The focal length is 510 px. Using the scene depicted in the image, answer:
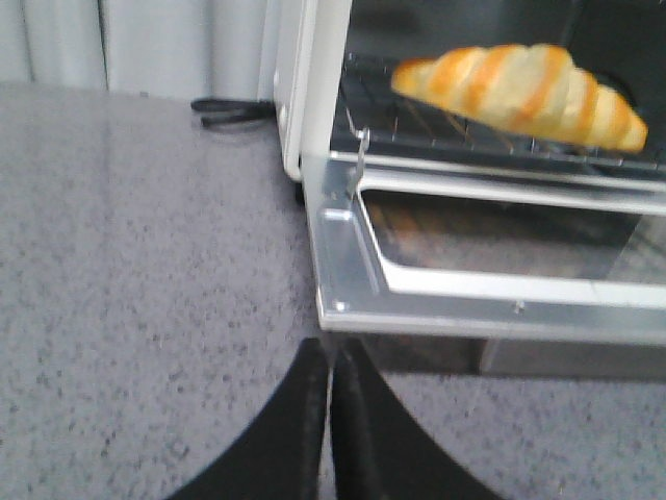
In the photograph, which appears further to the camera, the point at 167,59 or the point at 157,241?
the point at 167,59

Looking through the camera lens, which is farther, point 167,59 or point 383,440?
point 167,59

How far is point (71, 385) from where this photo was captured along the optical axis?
19.6 cm

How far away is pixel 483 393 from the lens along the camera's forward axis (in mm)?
215

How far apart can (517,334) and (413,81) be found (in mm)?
186

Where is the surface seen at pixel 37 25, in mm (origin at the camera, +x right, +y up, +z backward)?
(-301, 207, -527)

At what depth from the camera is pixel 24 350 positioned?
210 mm

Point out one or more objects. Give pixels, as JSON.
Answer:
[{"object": "black cable", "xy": [228, 111]}]

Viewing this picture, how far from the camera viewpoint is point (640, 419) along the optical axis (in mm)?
212

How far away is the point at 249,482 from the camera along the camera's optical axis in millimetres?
63

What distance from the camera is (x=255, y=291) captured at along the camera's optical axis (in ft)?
0.859

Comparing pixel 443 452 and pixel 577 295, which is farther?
pixel 577 295

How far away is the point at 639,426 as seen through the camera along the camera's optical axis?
0.209 meters

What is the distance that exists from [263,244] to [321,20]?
130 mm

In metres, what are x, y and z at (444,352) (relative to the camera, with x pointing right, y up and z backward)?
(0.051, -0.056, -0.236)

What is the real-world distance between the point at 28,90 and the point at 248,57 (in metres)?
0.228

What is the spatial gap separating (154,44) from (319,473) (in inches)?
22.36

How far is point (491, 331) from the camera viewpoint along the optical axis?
200 millimetres
